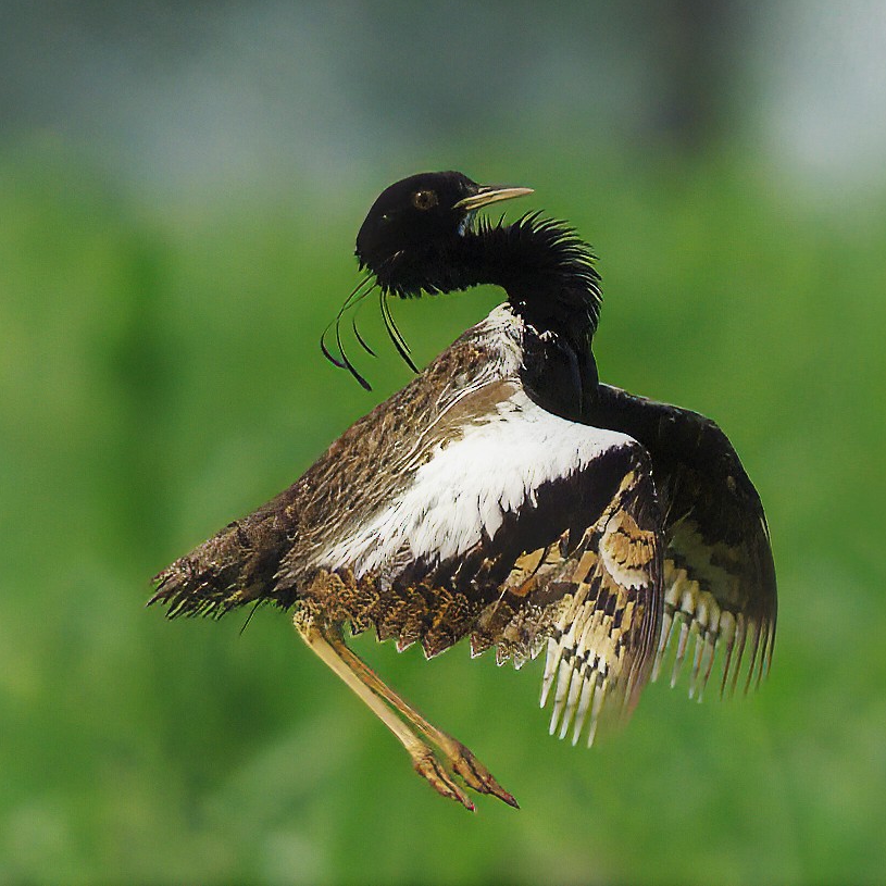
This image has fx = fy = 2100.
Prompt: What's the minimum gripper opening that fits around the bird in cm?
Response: Around 27.0 cm.

